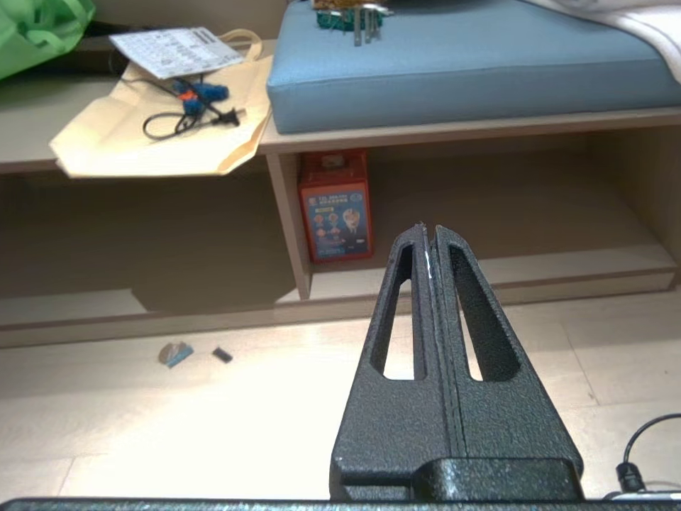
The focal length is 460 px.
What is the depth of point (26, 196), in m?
1.21
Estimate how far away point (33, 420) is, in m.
0.83
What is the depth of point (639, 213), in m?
1.09
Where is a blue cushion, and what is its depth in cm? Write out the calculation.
Pixel: (474, 59)
Endpoints: (272, 69), (645, 43)
Size in the image = sqrt((645 - 272)^2 + (69 - 43)^2) = 374 px
True size: about 56.7 cm
Depth = focal length * true size / size in the image = 460 * 56.7 / 374 = 69.7 cm
